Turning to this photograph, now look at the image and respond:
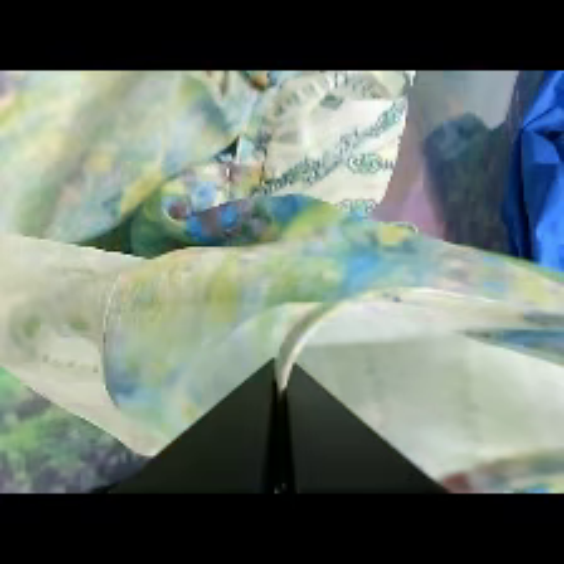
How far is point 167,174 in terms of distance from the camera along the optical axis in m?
0.30

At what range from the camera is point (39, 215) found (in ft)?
0.83

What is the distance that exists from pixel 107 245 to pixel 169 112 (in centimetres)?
7.2

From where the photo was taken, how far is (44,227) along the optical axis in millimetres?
256

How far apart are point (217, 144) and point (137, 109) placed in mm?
51

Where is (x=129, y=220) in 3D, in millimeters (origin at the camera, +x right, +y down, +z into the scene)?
(-64, -34, 288)

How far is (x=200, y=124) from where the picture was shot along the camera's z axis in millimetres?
307

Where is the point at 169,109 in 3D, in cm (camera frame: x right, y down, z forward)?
(-4.5, -8.8, 29.3)

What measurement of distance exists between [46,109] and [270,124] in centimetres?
12.8

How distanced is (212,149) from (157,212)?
4.9 cm

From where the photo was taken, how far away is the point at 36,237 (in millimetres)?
253

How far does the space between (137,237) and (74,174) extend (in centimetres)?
4.5

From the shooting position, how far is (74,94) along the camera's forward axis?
0.26m

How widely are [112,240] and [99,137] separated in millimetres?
47

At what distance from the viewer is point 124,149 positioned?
0.913 feet

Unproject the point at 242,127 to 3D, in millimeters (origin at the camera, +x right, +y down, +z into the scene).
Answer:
(-11, -89, 325)

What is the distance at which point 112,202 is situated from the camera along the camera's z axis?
278 millimetres

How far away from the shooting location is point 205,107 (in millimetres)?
307
